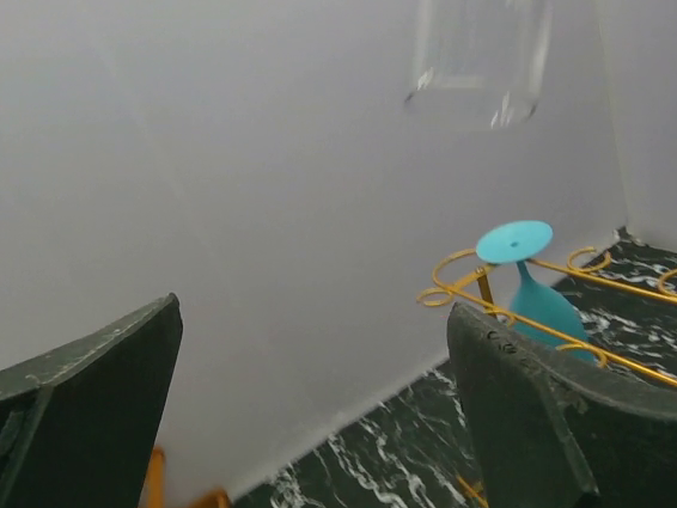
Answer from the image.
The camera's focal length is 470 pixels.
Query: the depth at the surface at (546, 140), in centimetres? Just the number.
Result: 91.0
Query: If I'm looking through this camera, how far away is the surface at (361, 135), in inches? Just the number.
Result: 29.8
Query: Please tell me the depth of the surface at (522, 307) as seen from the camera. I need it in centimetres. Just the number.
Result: 51.4
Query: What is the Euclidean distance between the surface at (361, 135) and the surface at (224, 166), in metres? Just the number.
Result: 0.228
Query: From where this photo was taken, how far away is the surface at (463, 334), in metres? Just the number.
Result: 0.134
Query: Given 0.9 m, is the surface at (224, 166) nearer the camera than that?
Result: yes
